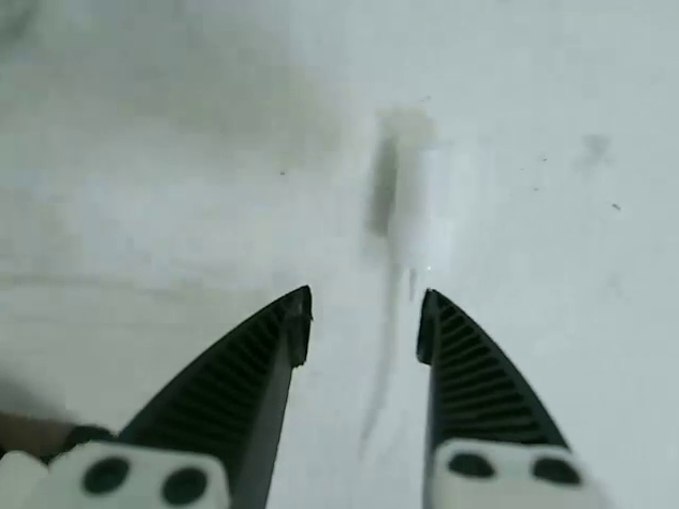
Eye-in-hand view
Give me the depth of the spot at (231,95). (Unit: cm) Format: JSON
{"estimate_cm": 15.7}

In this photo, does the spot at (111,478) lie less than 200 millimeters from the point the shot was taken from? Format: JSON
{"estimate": true}

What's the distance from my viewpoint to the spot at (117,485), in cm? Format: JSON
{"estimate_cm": 7.2}

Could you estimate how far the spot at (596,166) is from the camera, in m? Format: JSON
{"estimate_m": 0.169}

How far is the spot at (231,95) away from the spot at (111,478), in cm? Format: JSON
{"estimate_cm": 11.9}

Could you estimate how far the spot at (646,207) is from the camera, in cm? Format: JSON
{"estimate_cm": 17.6}

